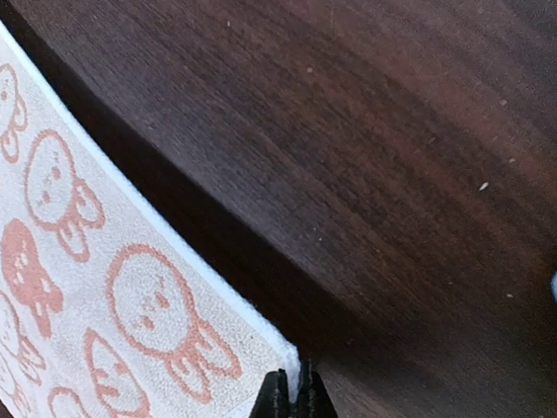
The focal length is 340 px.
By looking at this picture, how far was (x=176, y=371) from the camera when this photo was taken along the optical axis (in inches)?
4.83

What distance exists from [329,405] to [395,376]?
4.3cm

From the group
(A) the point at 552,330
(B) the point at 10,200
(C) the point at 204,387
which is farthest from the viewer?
(B) the point at 10,200

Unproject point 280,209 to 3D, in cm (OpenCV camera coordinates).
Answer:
(0.1, 0.0, 10.8)

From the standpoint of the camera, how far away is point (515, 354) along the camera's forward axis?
0.293ft

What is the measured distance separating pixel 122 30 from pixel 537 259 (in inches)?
7.18

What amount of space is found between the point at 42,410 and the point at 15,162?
170 mm

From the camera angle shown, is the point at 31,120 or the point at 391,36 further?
the point at 31,120

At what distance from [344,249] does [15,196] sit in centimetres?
17.2

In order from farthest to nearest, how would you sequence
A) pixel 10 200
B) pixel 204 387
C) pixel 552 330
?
pixel 10 200
pixel 204 387
pixel 552 330

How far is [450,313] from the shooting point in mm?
95

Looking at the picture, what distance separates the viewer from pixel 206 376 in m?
0.119

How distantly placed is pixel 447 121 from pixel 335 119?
0.117 feet

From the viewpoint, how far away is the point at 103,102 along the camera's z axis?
125mm

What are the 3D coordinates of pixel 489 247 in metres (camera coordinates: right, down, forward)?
(0.066, 0.012, 0.091)

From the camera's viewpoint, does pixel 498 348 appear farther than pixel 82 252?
No

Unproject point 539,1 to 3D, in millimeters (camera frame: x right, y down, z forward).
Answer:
(92, -74, 77)

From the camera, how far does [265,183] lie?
0.108 metres

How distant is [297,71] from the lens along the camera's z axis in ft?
0.336

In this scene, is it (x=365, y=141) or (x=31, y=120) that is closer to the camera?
(x=365, y=141)

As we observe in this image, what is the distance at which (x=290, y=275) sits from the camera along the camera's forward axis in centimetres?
10.8

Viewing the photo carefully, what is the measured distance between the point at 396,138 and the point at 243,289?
2.78 inches

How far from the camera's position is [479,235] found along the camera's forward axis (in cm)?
9.1
